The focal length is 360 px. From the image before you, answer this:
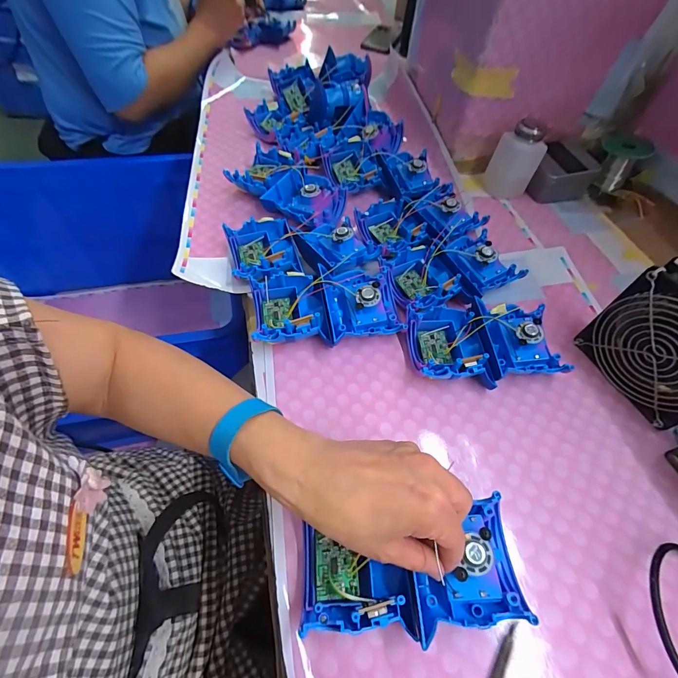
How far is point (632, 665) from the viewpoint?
25.4 cm

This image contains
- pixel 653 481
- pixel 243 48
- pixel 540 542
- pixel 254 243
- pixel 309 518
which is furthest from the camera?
pixel 243 48

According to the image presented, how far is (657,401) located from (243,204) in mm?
534

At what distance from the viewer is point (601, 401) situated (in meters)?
0.374

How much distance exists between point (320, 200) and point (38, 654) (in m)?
0.472

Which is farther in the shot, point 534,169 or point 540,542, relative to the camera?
point 534,169

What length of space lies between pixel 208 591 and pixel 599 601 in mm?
360

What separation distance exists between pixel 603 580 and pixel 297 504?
0.258 m

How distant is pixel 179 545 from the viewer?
14.68 inches

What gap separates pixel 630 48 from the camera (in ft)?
1.612

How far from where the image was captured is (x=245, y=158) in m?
0.551

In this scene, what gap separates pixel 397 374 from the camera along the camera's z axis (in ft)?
1.234

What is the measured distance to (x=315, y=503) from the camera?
21.1cm

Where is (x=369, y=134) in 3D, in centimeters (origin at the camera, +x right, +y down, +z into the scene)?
(4.8, -31.8, 55.4)

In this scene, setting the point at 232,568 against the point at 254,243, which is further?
the point at 254,243

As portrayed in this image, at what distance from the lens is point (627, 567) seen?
285 millimetres

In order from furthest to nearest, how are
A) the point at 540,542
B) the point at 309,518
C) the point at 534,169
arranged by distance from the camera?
the point at 534,169 > the point at 540,542 > the point at 309,518

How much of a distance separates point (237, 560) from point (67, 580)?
22.4cm

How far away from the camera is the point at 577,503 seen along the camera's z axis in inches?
12.31

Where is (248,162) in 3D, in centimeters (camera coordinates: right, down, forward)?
(-13.8, -26.9, 54.5)

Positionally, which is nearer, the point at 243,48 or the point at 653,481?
the point at 653,481

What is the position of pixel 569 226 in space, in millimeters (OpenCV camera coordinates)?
(348, -170, 539)

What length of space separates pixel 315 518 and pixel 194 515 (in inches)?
10.63
